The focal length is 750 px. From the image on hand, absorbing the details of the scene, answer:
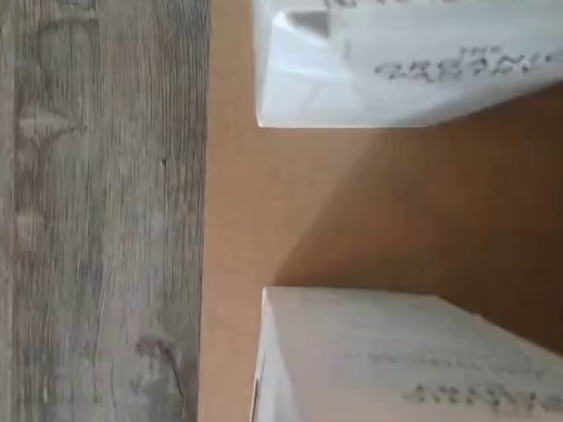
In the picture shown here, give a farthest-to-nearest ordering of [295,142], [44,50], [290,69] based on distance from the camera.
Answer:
[44,50]
[295,142]
[290,69]

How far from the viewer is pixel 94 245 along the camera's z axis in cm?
35.3

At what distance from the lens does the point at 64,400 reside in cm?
35.4

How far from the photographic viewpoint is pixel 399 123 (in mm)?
266

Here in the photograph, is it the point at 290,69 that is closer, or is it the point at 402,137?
the point at 290,69

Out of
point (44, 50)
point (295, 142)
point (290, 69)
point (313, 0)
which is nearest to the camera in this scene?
point (313, 0)

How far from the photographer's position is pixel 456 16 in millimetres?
101

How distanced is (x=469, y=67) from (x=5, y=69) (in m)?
0.28

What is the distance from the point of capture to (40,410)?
35.3 cm

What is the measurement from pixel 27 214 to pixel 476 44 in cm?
28.1

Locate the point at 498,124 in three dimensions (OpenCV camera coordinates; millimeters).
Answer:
(80, -32, 284)

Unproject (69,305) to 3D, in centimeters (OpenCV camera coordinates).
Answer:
(-9.9, 4.4, 35.3)

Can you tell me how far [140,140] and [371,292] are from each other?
5.43 inches

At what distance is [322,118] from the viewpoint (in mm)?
242

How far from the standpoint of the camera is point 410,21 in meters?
0.10

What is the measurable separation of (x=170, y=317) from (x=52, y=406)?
68 millimetres

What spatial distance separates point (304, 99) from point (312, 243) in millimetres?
109

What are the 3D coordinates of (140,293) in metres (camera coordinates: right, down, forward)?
(-0.067, 0.039, 0.355)

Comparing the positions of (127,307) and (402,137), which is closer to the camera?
(402,137)

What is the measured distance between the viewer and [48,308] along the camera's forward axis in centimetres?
35.2

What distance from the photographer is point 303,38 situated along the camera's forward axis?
10.9cm

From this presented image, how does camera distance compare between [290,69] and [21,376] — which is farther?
[21,376]

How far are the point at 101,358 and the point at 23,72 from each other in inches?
5.44
